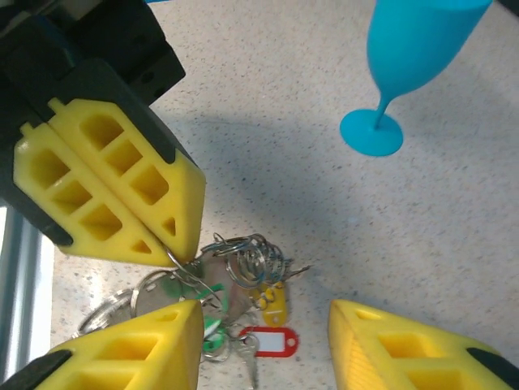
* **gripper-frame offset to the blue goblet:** Right 4.5 inches, then up 3.0 inches, then forward 7.7 inches.
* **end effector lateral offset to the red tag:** Right 0.5 inches.
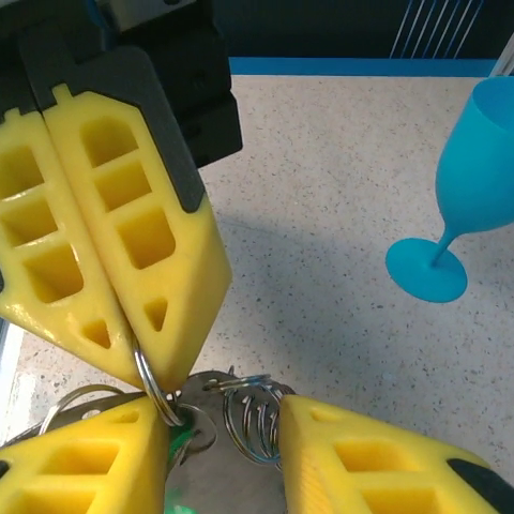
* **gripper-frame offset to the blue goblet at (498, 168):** Right 6.8 inches, then up 0.4 inches, then forward 7.5 inches.
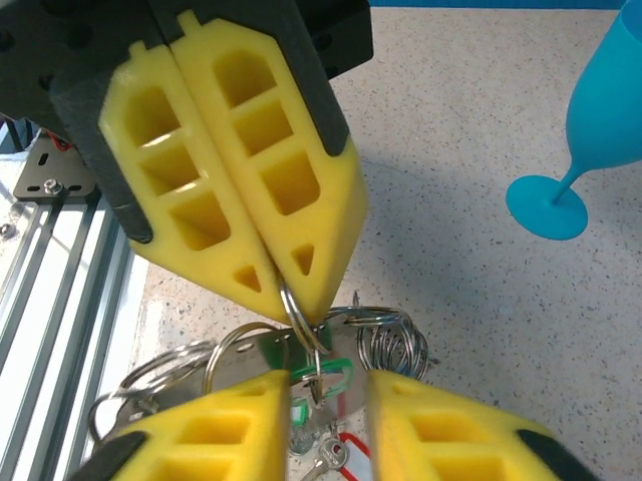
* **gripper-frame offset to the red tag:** Right 0.8 inches, then down 6.2 inches, then forward 3.6 inches.
